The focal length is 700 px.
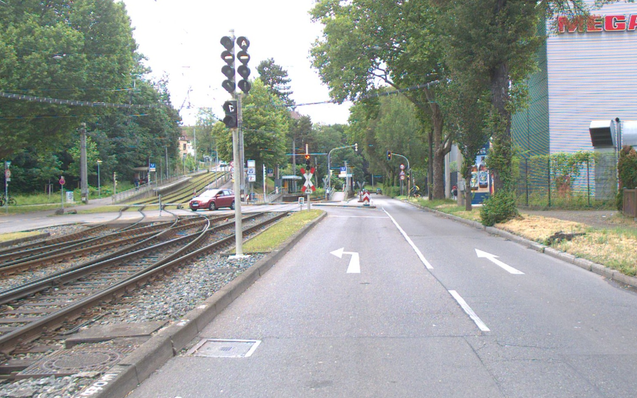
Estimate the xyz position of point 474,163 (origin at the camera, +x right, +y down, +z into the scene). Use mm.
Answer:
(7664, -1638, 34023)

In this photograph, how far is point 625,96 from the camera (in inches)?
1712

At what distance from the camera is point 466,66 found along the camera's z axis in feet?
82.9

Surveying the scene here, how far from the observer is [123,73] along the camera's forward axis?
56629 millimetres

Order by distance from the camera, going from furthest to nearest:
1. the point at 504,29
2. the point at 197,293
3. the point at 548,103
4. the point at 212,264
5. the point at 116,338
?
the point at 548,103
the point at 504,29
the point at 212,264
the point at 197,293
the point at 116,338

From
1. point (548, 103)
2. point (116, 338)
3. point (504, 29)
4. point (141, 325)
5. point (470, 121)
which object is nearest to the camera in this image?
point (116, 338)

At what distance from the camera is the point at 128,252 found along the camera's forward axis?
18057 mm

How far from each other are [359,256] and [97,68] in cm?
4315

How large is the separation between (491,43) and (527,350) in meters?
18.3

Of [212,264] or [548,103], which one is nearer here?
[212,264]

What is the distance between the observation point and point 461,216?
3231 centimetres

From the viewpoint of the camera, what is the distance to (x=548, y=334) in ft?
23.7

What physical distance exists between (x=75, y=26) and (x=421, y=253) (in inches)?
1777

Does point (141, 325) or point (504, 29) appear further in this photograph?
point (504, 29)

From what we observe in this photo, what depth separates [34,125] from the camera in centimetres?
5641

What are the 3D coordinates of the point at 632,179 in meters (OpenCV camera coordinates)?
(11.68, -0.67, 25.37)

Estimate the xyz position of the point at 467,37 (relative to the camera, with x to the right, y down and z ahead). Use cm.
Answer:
(528, -547, 2449)

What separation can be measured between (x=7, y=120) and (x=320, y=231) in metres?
36.6

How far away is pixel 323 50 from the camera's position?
45.0m

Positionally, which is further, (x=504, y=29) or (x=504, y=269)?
(x=504, y=29)

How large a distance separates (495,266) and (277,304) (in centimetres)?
594

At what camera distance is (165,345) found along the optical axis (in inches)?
244

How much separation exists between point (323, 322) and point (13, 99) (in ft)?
158
